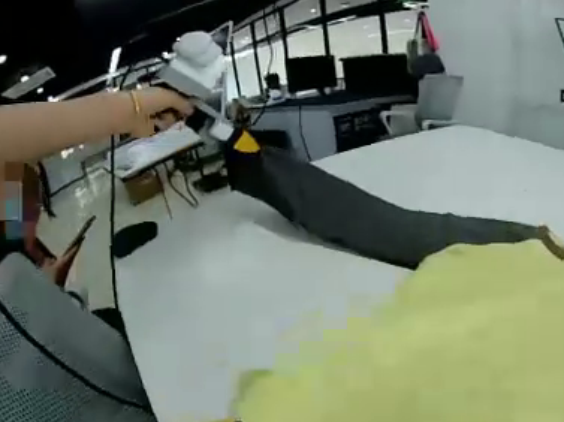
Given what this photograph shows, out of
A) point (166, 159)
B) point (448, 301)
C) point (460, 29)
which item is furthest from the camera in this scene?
point (460, 29)

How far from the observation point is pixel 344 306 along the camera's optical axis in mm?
285

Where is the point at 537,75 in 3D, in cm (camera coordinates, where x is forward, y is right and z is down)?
(173.9, 187.4, -124.9)

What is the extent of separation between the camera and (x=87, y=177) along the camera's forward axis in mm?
5400

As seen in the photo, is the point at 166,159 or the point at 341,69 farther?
the point at 341,69

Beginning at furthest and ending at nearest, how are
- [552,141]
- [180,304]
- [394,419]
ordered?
[552,141], [180,304], [394,419]

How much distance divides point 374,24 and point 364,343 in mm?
4244

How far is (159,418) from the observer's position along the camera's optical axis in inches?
8.23

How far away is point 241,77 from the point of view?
5.908 metres

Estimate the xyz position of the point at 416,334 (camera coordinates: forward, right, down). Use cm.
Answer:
(22.8, 11.0, 10.0)

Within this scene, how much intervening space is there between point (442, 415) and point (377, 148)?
71.8 centimetres

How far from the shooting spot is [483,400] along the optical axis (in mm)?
155

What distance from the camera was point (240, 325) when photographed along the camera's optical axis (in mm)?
291

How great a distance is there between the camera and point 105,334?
0.294 m

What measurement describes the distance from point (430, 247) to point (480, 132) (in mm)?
866

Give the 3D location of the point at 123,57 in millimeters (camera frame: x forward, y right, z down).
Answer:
(5225, -3236, -3212)

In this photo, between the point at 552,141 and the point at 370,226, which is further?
the point at 552,141

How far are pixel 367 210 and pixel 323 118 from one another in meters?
1.969

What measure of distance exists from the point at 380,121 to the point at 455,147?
1.755 metres

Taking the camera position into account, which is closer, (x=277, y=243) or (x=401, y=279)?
(x=401, y=279)

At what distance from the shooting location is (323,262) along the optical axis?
14.14 inches

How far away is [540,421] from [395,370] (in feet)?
0.394

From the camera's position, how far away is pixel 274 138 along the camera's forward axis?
2697 millimetres
